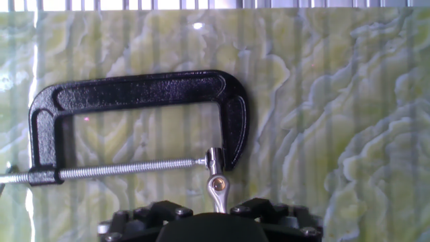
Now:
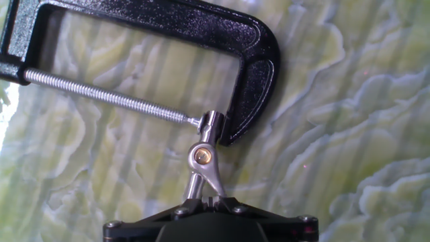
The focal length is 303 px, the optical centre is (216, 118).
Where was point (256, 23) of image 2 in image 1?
[219, 73]
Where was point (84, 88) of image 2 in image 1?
[109, 168]
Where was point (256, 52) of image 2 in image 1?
[227, 94]
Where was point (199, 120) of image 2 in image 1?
[204, 159]
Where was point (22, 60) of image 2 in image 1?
[54, 166]
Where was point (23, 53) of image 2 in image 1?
[53, 159]
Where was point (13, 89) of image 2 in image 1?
[52, 190]
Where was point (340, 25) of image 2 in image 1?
[278, 53]
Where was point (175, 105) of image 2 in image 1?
[181, 155]
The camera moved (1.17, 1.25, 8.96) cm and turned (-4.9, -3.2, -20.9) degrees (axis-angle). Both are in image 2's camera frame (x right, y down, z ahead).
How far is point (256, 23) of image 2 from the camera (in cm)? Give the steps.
In image 1: (219, 73)
Lens distortion: small
With the camera's turn undone = (219, 73) rotated by (4.9, 3.2, 20.9) degrees = (257, 54)
Shift in y = 54 - 23 = 31 px
Pixels from centre = 54 - 118 = -64 px
Depth = (focal length * move down - pixels from centre * move ahead) / shift = (303 * 1.25 - (-64) * 8.96) / 31 = (378.75 - (-573.44)) / 31 = 952.19 / 31 = 30.7 cm
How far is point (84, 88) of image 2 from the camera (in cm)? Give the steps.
In image 1: (109, 168)
Lens distortion: small
With the camera's turn undone = (109, 168) rotated by (4.9, 3.2, 20.9) degrees = (122, 104)
Shift in x = 122 - 84 = 38 px
Pixels from centre = 122 - 216 = -94 px
Depth = (focal length * move right - pixels from centre * move ahead) / shift = (303 * 1.17 - (-94) * 8.96) / 38 = (354.51 - (-842.24)) / 38 = 1196.75 / 38 = 31.5 cm
